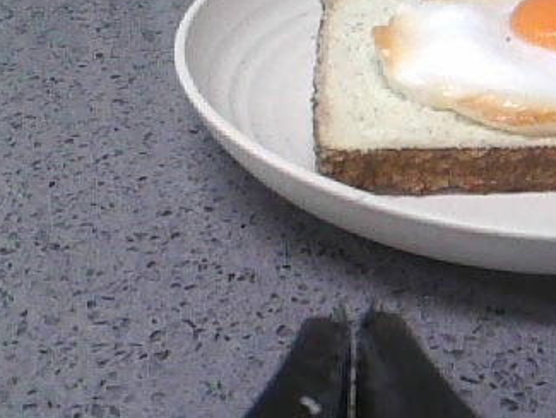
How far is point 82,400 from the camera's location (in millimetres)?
174

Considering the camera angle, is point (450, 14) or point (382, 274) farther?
point (450, 14)

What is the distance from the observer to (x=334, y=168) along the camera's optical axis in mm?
218

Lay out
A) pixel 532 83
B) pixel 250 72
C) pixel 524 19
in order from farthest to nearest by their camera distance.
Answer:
1. pixel 250 72
2. pixel 524 19
3. pixel 532 83

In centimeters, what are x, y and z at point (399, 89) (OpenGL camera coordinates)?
(3.4, 3.3, -23.2)

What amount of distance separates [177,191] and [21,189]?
42mm

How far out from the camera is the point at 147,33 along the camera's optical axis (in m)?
0.316

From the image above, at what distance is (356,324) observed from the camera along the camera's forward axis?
19.0 centimetres

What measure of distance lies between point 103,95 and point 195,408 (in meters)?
0.138

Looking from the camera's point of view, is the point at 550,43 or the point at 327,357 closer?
the point at 327,357

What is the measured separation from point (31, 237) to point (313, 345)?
12.8cm

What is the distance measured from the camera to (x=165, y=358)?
18.1 cm

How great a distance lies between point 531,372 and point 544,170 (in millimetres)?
66

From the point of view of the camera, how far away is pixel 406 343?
0.104 m

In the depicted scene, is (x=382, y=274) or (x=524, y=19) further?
(x=524, y=19)

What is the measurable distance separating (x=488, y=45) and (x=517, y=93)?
2.3cm

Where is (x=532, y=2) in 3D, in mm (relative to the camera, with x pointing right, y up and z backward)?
(78, 63, -251)

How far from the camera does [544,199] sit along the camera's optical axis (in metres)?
0.222

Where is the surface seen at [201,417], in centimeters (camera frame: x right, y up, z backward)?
(-1.5, -4.1, -16.8)

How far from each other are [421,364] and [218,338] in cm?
9.2

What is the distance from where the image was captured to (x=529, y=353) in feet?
0.580

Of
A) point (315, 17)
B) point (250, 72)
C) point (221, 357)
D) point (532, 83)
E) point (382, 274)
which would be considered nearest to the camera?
point (221, 357)

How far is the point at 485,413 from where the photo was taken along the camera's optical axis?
165 millimetres
